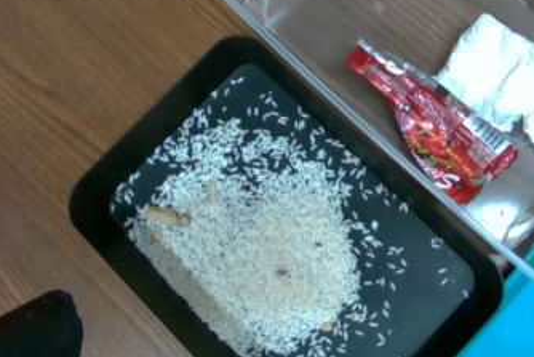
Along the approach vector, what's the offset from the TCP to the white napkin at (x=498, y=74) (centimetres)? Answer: Around 28.4 cm.
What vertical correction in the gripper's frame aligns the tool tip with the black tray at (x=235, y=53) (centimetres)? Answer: Down 5.0 cm.
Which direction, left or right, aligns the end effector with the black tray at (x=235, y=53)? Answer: Left.
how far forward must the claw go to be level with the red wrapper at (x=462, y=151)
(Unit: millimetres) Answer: Around 251 mm.
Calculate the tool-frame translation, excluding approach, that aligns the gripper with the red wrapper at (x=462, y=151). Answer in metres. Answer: Right 0.092 m; down 0.096 m.
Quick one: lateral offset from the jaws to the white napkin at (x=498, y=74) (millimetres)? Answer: Right 119 mm.
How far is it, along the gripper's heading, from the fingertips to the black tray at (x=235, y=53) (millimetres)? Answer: Around 331 mm.
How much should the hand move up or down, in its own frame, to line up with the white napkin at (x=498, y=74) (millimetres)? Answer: Down 50 mm.
